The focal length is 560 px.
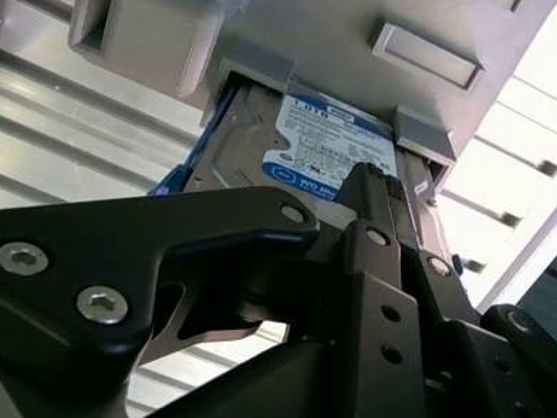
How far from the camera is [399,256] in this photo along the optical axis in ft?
0.385

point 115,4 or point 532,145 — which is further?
point 532,145

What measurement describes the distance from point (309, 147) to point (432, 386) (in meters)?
0.157

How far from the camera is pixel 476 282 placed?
36.7cm

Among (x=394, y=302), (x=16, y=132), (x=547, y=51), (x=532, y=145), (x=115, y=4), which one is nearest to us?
(x=394, y=302)

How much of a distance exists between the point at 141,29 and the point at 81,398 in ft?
0.388

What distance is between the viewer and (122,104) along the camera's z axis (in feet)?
1.098

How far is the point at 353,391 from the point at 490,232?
0.304 meters

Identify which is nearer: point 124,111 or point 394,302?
point 394,302

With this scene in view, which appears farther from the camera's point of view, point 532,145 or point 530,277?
point 530,277

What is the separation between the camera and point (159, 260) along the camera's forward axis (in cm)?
8.7

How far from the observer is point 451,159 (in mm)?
280

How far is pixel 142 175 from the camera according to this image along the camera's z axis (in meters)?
0.357

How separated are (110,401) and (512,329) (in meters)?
0.077

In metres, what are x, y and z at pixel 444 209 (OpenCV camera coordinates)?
(0.104, 0.000, 0.344)

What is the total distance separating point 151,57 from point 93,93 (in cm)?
18.0

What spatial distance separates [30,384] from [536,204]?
0.324 metres

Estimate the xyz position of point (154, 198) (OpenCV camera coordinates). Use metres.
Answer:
(-0.022, -0.002, 0.101)

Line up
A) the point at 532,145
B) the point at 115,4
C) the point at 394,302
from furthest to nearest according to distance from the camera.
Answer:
the point at 532,145 > the point at 115,4 > the point at 394,302

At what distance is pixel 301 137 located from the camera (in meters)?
0.244

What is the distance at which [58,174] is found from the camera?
36.3cm

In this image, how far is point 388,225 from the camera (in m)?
0.136

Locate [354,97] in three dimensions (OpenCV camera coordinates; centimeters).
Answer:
(4.2, -6.1, 30.9)
